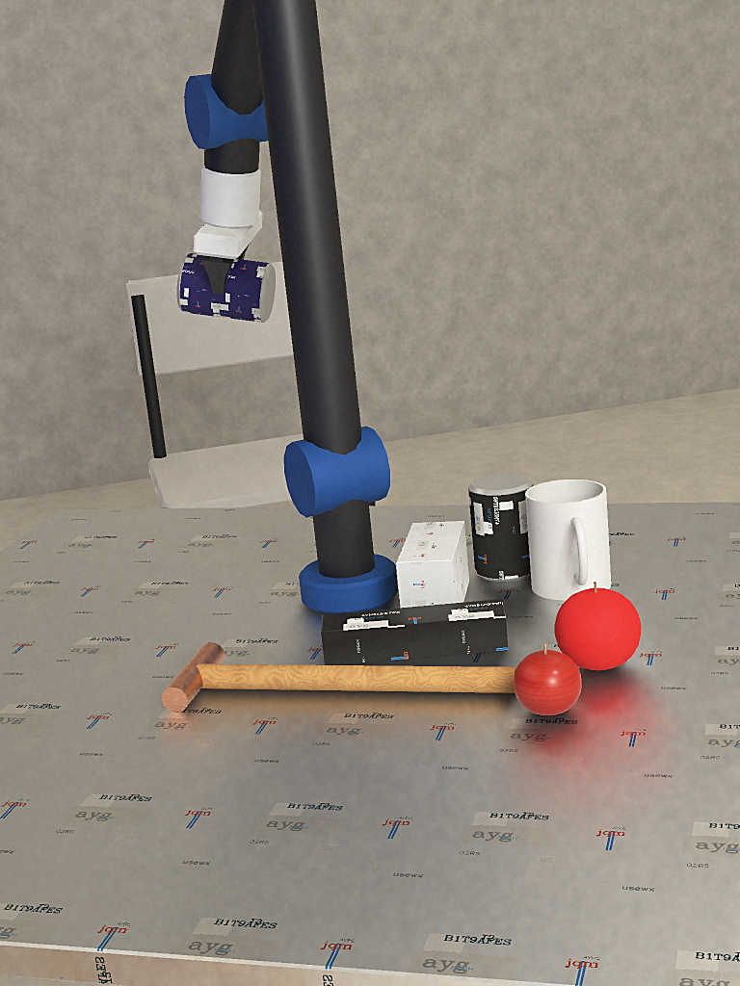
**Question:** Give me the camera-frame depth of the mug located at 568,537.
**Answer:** Its depth is about 1.63 m.

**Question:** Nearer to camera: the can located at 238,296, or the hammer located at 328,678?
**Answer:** The hammer is closest.

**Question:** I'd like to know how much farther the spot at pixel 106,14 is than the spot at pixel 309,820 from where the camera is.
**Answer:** Approximately 3.27 m.

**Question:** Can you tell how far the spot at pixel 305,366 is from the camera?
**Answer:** I'd estimate 1.62 m.

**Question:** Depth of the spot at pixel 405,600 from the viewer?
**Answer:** The spot at pixel 405,600 sits about 1.61 m away.

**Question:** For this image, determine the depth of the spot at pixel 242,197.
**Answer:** It's roughly 1.79 m from the lens.

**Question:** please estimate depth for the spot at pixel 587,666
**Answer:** It's about 1.45 m away.

